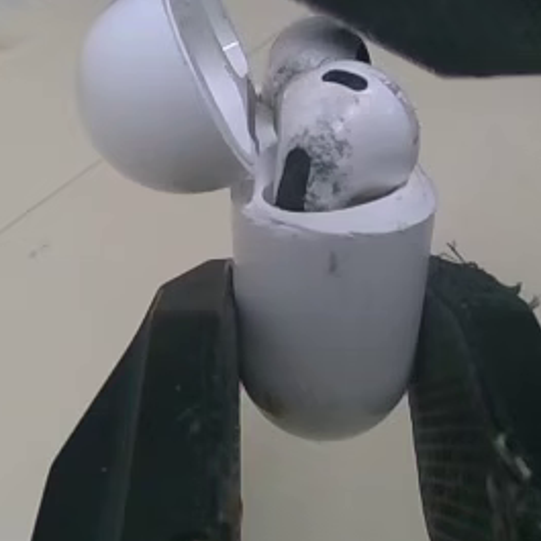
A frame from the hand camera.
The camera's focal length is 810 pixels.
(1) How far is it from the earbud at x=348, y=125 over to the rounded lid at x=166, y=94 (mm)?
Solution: 17 millimetres
